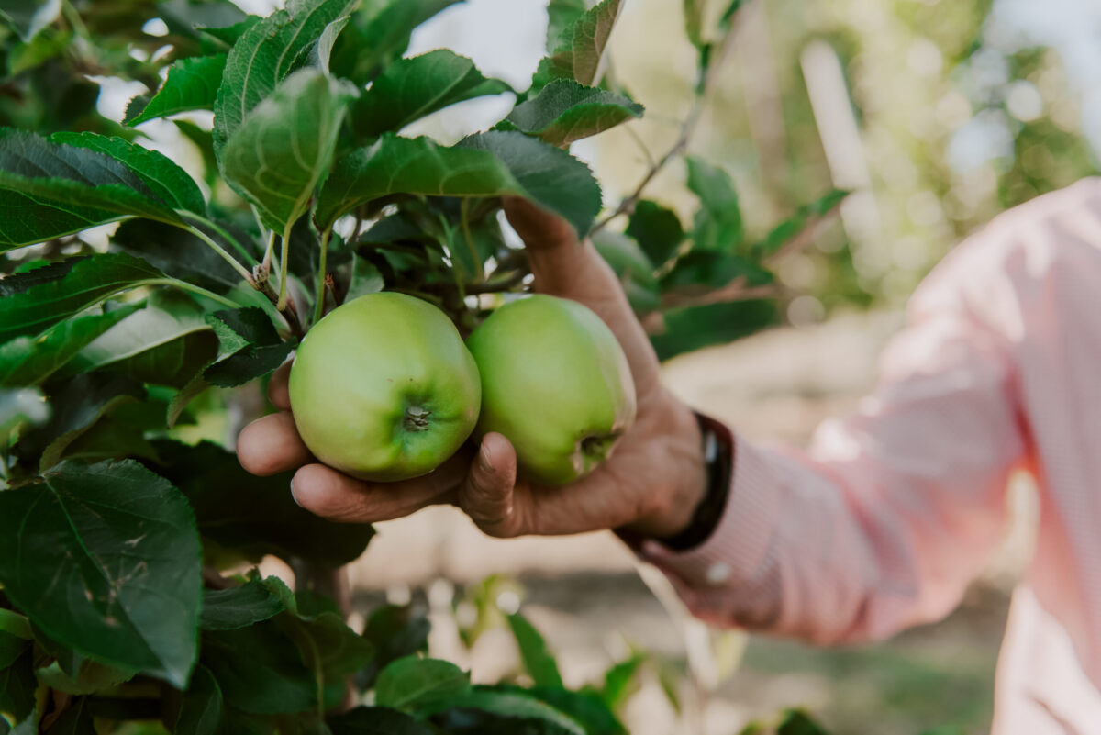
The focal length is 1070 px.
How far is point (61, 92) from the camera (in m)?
0.444
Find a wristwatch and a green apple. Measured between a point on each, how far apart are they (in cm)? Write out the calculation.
Wristwatch: pixel (712, 489), depth ≈ 55.0 cm
Green apple: pixel (552, 385), depth ≈ 37.2 cm
Gap across the image ≈ 10.0 cm
Depth gap = 55.0 - 37.2 = 17.8 cm
Straight-line distance = √(gap across the image² + depth gap²) = √(10.0² + 17.8²) = 20.4 cm
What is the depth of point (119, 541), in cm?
30.3
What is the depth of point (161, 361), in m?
0.369
